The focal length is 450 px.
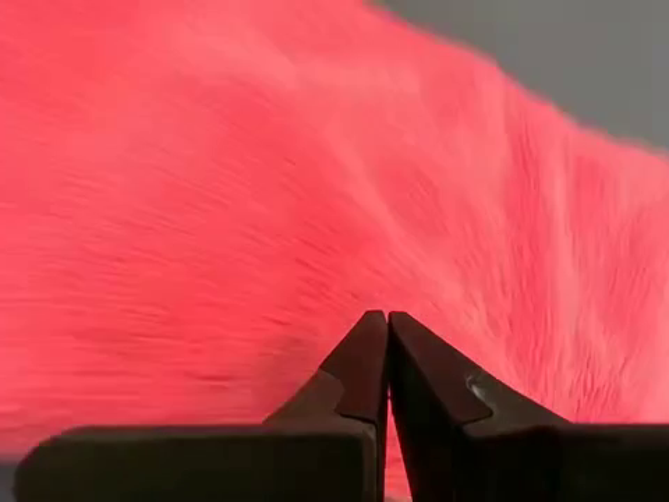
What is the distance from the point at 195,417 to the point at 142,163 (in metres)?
0.053

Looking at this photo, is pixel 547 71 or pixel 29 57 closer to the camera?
pixel 29 57

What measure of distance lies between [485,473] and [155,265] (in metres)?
0.071

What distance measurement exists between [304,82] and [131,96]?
4.0 centimetres

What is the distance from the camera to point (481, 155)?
133 mm

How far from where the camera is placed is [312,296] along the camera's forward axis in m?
0.102

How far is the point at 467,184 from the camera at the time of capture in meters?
0.130

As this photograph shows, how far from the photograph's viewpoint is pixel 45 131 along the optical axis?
0.291 feet

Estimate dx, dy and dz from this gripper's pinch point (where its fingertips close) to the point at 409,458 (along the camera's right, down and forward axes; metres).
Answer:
(0.002, 0.019, -0.025)

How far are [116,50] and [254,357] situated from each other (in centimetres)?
7.2

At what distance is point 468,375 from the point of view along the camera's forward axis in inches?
2.80

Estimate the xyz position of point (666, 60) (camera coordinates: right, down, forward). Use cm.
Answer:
(16.4, -9.4, 21.7)

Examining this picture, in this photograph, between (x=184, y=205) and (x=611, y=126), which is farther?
(x=611, y=126)

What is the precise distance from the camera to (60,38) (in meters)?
0.093

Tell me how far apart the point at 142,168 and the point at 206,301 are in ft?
0.102

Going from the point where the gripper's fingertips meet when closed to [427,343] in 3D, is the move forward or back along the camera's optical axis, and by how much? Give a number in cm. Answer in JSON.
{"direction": "back", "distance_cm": 2.4}

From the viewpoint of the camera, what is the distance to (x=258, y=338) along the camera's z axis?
95 mm

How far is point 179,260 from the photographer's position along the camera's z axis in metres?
0.093

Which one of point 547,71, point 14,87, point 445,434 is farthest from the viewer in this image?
point 547,71

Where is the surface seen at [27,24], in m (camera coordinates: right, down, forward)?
(-0.062, -0.046, 0.092)

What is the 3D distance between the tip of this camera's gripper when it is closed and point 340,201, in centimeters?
3.4

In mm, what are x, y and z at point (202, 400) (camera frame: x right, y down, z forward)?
(-26, 29, 89)

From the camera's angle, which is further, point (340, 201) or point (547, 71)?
point (547, 71)

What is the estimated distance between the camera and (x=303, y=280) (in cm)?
10.2

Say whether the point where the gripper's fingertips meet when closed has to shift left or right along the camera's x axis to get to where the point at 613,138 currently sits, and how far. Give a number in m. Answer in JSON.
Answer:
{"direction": "right", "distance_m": 0.105}

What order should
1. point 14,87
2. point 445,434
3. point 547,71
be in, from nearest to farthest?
point 445,434, point 14,87, point 547,71

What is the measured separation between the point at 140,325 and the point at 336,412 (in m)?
0.046
